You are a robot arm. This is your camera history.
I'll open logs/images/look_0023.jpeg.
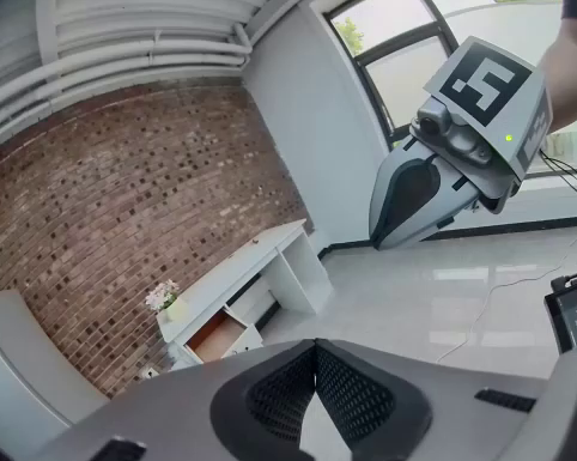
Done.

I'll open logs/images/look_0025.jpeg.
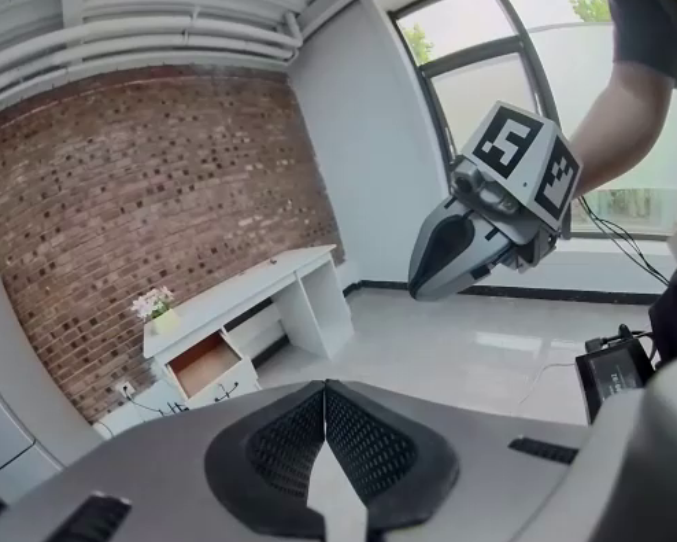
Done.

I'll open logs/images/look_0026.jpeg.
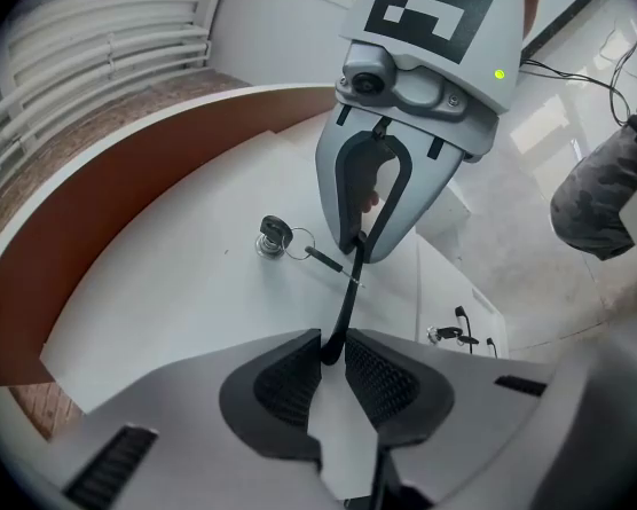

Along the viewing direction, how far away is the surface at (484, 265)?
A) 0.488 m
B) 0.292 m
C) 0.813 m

A

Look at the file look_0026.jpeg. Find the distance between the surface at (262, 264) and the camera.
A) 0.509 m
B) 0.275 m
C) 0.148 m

C

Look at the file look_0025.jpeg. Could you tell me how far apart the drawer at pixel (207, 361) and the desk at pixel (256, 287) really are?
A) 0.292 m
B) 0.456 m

B

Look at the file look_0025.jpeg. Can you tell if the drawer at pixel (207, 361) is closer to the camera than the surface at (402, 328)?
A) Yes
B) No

A

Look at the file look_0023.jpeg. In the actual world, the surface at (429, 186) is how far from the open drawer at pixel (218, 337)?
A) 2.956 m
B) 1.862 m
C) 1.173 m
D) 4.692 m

C

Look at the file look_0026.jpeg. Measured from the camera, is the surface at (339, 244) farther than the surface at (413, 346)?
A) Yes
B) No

A

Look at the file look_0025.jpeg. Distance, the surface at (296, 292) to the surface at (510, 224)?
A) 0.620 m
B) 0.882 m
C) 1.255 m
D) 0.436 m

C

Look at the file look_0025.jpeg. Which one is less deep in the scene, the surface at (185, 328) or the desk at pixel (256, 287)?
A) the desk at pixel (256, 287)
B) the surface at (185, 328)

B

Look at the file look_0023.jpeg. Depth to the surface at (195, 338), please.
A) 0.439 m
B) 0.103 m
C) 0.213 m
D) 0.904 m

D

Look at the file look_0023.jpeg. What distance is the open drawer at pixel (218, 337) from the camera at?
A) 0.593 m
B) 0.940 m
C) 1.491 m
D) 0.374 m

B

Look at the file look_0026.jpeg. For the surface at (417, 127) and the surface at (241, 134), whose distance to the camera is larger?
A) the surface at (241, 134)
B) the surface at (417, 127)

A

